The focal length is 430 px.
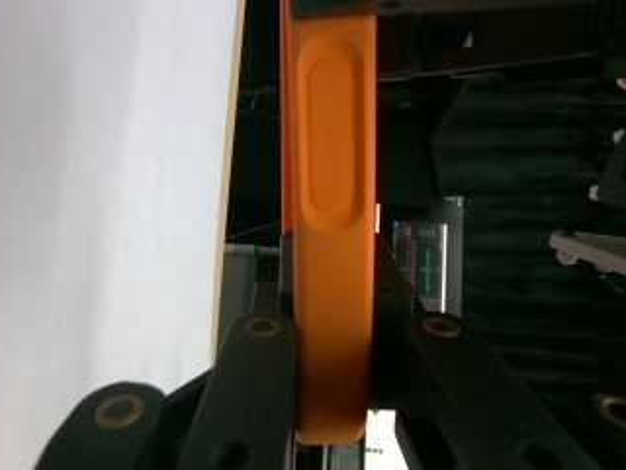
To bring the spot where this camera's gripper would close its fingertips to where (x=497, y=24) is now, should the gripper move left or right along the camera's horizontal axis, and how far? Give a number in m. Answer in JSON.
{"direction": "right", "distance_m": 0.046}

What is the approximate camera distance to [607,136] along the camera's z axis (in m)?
2.261

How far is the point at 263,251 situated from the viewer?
171.5 cm

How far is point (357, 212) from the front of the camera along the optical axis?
2.63 inches

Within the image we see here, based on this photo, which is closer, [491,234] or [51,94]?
[51,94]

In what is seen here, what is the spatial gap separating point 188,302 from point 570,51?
336 mm

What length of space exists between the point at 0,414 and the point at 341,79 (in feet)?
0.665

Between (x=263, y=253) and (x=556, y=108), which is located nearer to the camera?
(x=263, y=253)

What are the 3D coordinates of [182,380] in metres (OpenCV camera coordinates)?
(-0.116, 0.129, 0.371)

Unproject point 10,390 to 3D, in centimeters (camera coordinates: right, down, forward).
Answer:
(-13.2, 6.8, 17.8)

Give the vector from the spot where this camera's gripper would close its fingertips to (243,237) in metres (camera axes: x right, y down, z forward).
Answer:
(-0.317, 0.007, 1.788)

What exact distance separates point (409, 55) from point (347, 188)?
0.080 metres

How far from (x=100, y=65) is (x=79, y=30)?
0.023 meters

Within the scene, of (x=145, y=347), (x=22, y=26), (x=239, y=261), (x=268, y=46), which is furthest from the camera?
(x=239, y=261)

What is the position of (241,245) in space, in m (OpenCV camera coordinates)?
(-0.294, 0.044, 1.731)

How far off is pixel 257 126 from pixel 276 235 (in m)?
0.555

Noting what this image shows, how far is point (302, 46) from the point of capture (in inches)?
2.36

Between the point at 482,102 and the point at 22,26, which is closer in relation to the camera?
the point at 22,26

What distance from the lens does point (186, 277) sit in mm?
370

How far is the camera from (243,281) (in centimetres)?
174.7

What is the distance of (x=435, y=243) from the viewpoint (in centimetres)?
171.2

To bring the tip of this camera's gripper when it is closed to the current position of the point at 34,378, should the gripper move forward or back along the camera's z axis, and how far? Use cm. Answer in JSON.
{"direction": "forward", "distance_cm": 7.9}

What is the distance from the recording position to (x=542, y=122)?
7.463 feet

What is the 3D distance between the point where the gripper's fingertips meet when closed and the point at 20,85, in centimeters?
16.0

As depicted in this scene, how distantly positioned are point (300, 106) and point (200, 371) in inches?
15.73

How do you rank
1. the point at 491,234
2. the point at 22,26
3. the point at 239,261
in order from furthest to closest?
the point at 491,234 > the point at 239,261 > the point at 22,26

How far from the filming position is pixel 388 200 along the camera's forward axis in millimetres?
1713
